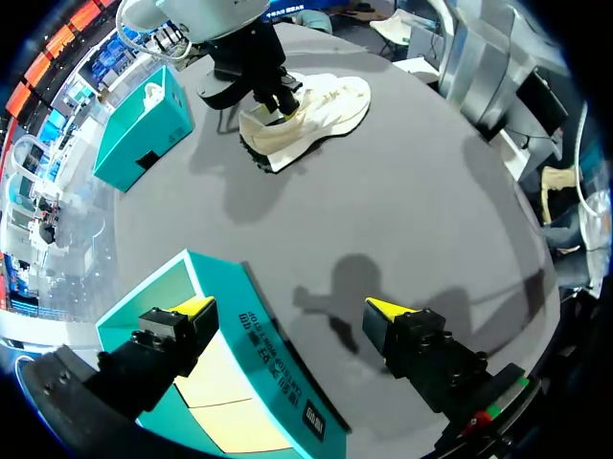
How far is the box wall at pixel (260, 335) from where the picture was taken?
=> Approx. 22.8 centimeters
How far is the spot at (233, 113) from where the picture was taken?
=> Approx. 43.3 centimeters
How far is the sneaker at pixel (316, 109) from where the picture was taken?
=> Approx. 28.7 centimeters
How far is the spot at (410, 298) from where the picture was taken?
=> Approx. 26.4 centimeters
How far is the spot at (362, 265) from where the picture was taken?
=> Approx. 29.1 centimeters
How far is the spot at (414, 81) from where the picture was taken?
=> Approx. 37.7 centimeters
